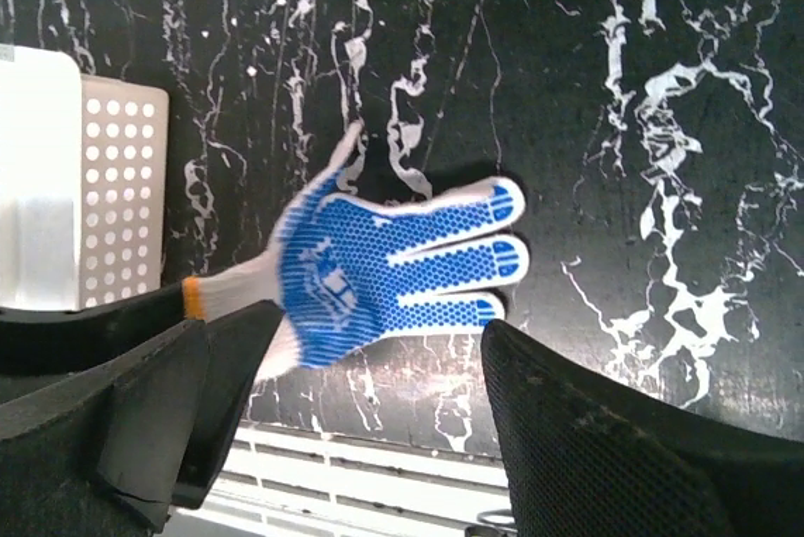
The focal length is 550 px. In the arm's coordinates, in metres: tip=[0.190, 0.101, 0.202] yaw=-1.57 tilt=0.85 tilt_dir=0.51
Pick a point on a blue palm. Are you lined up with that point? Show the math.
Blue palm: at (382, 260)
Going straight down, the gripper lands at: (509, 251)
Gap right in the picture ≈ -0.077 m
Gap up in the picture ≈ -0.011 m
Picture right, in the arm's axes = (cos(yaw), sin(yaw)) = (cos(-1.57), sin(-1.57)) = (0.001, -1.000)
Picture up, in the arm's axes = (-sin(yaw), cos(yaw)) = (1.000, 0.001)
Move = gap right × picture right + gap up × picture up = -0.077 × (0.001, -1.000) + (-0.011) × (1.000, 0.001) = (-0.011, 0.077) m
New position = tip + move = (0.190, 0.101) + (-0.011, 0.077) = (0.179, 0.178) m
Length of the move = √((-0.011)² + 0.077²) = 0.078 m
Lined up (within 0.02 m)? 0.078 ≥ 0.02, so no
